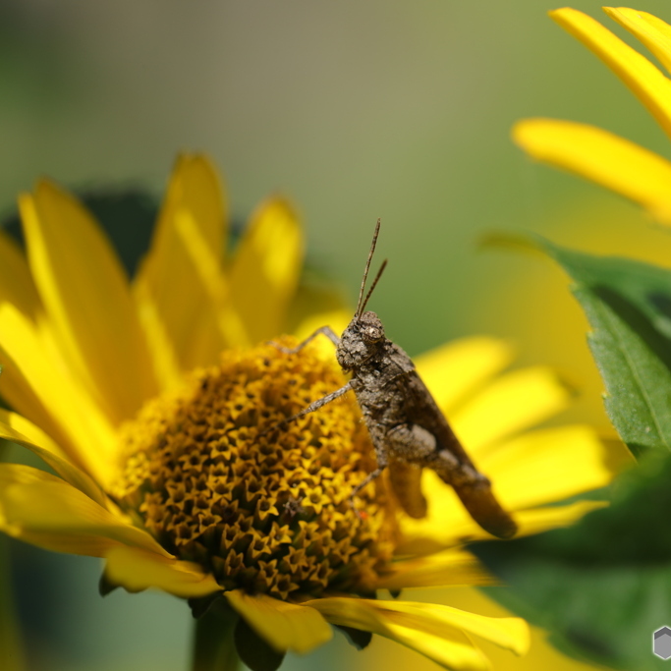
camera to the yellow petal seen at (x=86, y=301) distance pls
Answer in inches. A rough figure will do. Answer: roughly 5 inches
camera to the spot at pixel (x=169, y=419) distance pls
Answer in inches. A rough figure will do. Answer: roughly 4 inches
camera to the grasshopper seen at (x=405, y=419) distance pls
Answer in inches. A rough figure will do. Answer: roughly 4 inches
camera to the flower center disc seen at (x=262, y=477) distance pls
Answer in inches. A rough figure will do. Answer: roughly 4 inches
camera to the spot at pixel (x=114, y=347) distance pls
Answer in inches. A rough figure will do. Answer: roughly 5 inches
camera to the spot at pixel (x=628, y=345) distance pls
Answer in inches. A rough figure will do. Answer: roughly 4 inches
